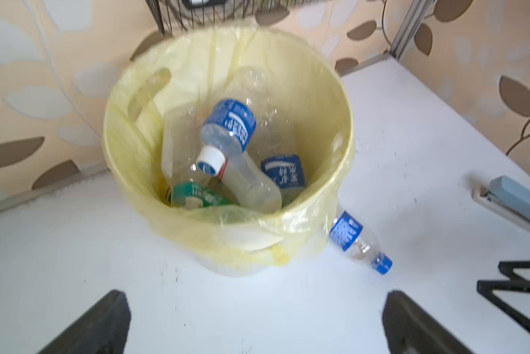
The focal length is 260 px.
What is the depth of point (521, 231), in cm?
51.7
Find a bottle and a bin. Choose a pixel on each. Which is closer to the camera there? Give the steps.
Bottle: at (359, 246), depth ~ 44.0 cm
Bin: at (238, 239), depth ~ 22.4 cm
Depths: 22.4 < 44.0
Closer to the camera: bin
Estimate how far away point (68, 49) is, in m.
0.402
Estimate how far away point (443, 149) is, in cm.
61.4
